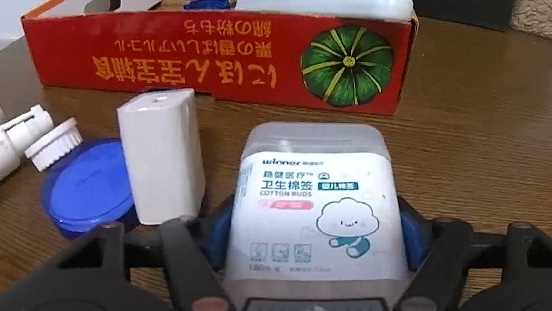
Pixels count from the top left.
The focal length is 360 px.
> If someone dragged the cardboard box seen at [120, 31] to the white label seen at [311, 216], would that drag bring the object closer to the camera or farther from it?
Closer.
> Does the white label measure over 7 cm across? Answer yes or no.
No.
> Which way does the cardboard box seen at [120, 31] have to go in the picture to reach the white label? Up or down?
Down.
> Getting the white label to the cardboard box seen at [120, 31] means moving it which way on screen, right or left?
Left.
